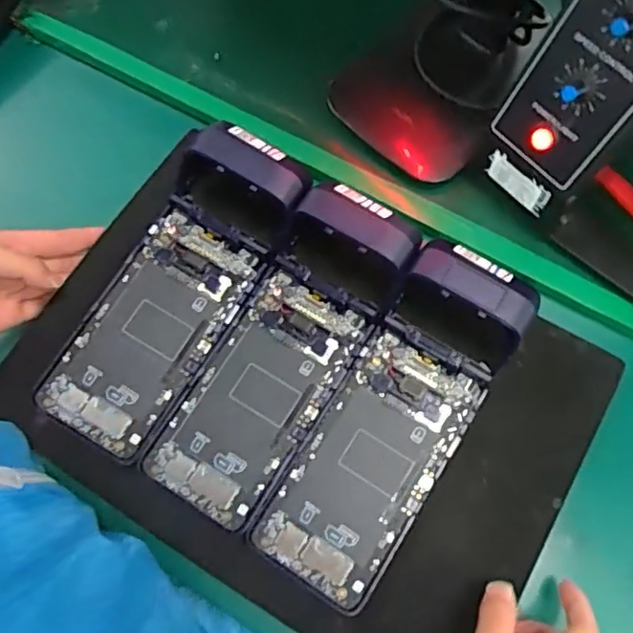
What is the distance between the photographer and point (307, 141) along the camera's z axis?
0.460m

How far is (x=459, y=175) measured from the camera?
0.444 metres

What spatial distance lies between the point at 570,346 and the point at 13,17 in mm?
493

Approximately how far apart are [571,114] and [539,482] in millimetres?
220

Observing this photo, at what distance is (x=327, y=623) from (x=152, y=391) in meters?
0.176

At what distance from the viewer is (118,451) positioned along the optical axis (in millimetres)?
387

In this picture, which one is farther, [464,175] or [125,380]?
[464,175]

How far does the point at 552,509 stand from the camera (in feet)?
1.255

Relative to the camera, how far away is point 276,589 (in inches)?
15.04

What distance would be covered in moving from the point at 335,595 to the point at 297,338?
15.4 cm

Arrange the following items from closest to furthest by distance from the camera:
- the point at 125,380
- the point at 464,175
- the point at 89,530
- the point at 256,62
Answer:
the point at 89,530
the point at 125,380
the point at 464,175
the point at 256,62

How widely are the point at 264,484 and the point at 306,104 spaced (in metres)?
0.274

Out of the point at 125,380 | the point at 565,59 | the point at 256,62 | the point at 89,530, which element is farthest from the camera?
the point at 256,62

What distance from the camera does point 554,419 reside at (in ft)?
1.305

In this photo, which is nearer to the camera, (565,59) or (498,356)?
(565,59)

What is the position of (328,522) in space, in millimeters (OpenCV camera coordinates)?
(7, 122, 373)

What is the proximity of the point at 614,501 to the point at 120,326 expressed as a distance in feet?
1.100

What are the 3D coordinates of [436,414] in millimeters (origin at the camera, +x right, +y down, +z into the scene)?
(74, 61, 390)

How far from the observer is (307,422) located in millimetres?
392

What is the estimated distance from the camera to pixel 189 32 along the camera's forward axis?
499mm

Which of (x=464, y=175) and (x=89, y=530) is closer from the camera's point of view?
(x=89, y=530)

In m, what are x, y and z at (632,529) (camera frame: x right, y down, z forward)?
(0.199, 0.134, 0.396)

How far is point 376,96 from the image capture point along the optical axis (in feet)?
1.508
